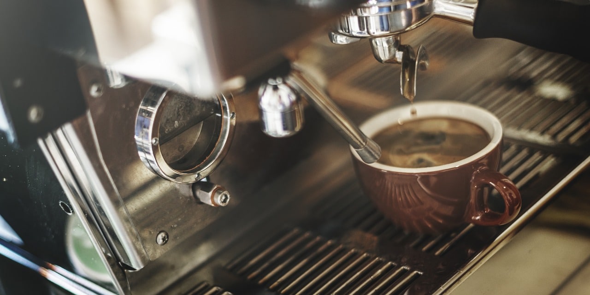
the maroon ceramic cup - width:
0.105 m
